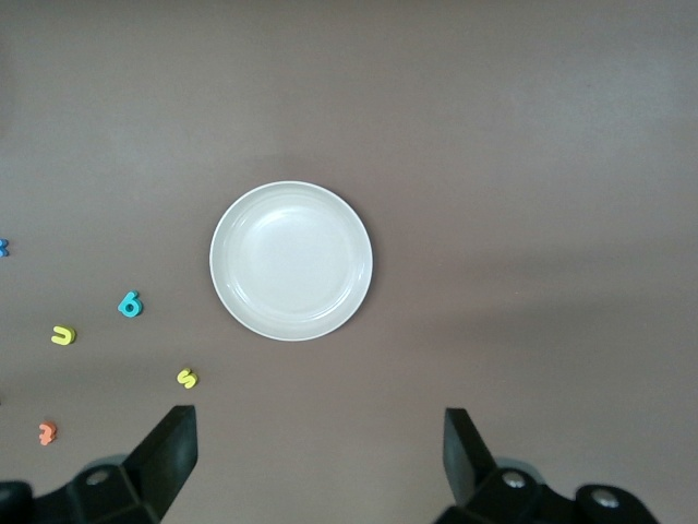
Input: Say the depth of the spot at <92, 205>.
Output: 530 mm
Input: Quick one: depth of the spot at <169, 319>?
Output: 556 mm
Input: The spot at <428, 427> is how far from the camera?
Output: 581 mm
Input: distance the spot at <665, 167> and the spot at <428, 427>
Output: 452 mm
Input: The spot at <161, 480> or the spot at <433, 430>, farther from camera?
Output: the spot at <433, 430>
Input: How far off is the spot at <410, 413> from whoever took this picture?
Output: 577 mm
